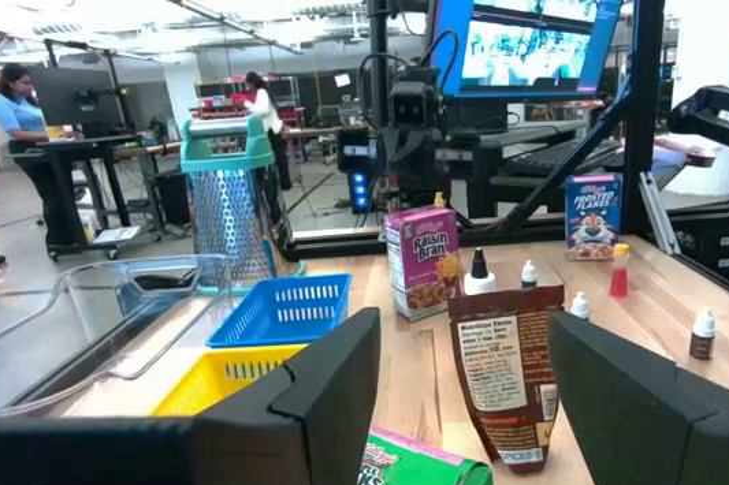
Describe the move, relative to the hand, that would put the fingertips at the yellow basket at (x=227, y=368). (in inches) Number only. Positive means right and down and forward.
Answer:
[-7.0, 6.5, 8.6]
how much further does the gripper need to advance to be level with the purple Raisin Bran carton at (x=419, y=230)
(in inches) Number only.
Answer:
16.3
Gripper aimed at the brown packet, within 2 in?
Answer:
no
